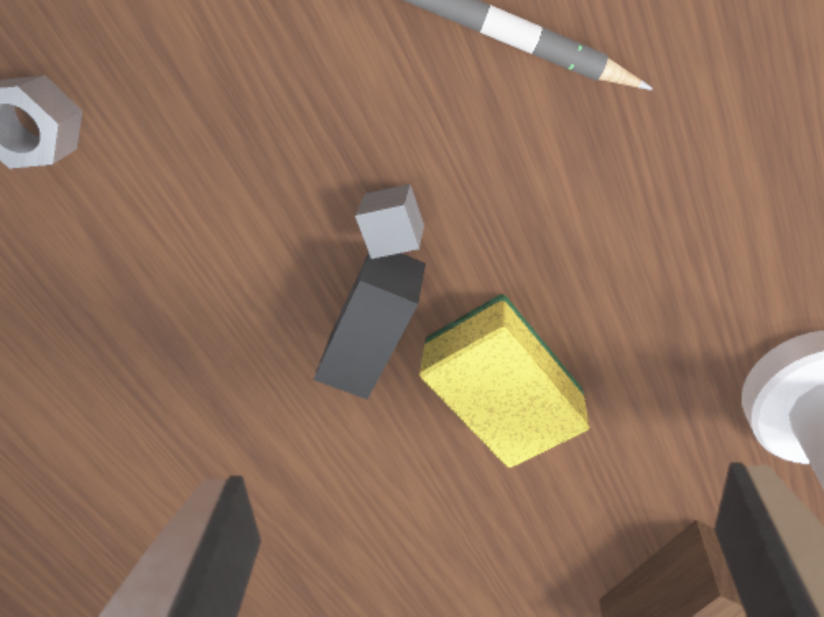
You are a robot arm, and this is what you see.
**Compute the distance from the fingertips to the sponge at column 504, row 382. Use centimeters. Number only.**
24.6

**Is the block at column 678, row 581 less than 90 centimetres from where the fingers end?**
yes

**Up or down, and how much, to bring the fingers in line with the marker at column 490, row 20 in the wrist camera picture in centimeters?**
up: 3.5

